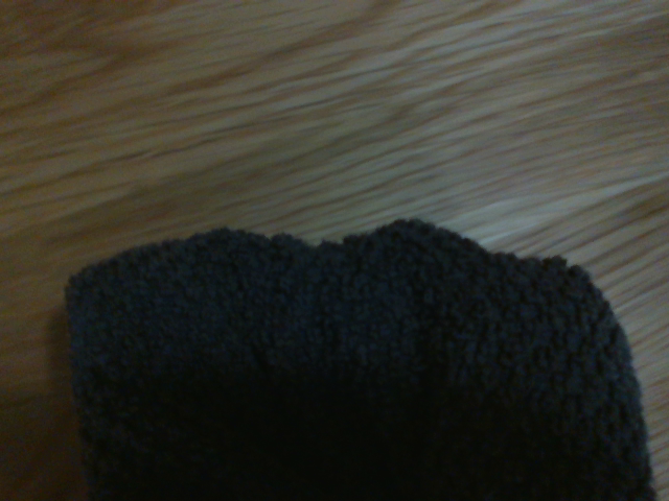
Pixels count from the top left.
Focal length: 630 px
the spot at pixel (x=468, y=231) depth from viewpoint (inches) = 7.1
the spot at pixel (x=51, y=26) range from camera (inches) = 7.1
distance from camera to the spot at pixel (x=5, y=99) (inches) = 6.9
